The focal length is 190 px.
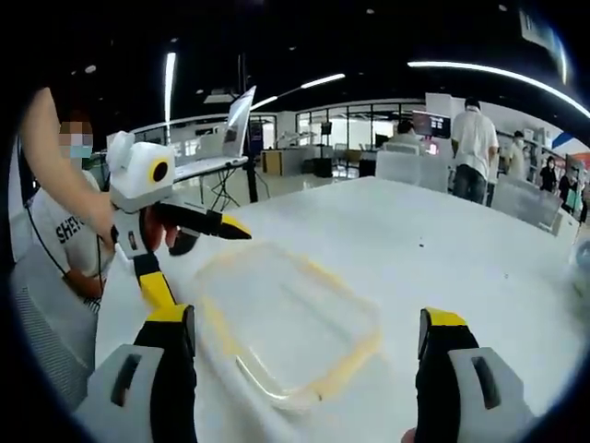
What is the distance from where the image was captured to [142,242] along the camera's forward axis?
130mm

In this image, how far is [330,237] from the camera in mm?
393

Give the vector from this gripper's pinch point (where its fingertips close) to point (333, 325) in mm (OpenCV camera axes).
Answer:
(24, 60, 73)

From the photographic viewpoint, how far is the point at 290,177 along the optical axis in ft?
15.058

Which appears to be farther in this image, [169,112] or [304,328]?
[169,112]

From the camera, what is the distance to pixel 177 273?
0.936 ft

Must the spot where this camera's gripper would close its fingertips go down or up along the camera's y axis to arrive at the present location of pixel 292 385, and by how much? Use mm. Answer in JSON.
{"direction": "down", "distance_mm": 92}

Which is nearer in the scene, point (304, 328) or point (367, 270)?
point (304, 328)

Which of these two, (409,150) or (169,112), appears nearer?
(409,150)

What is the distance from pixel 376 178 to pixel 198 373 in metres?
1.063

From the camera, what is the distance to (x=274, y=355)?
0.166 metres

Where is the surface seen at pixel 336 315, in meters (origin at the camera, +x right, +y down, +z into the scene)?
(0.040, 0.108, 0.214)

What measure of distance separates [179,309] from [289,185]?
12.602 ft

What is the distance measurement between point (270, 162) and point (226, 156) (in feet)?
14.675

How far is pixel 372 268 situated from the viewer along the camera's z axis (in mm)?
295

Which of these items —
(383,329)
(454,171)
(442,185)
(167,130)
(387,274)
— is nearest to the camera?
(383,329)

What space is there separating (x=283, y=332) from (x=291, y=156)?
16.412 feet

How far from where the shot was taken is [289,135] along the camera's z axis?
515.6cm

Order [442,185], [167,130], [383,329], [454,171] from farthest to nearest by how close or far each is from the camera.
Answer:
1. [167,130]
2. [454,171]
3. [442,185]
4. [383,329]

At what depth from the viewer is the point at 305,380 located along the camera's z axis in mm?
139

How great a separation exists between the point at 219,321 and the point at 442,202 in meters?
0.777

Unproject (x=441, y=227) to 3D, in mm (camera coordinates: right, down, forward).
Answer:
(359, 8, 415)

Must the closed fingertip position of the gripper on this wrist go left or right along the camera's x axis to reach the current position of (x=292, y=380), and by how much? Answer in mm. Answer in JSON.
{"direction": "left", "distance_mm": 20}

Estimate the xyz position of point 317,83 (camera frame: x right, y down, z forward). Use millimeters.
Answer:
(379, -3511, 3953)

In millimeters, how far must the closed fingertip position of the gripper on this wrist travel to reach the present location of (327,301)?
119

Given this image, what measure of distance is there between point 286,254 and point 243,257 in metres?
0.077

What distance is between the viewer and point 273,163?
4.909 m
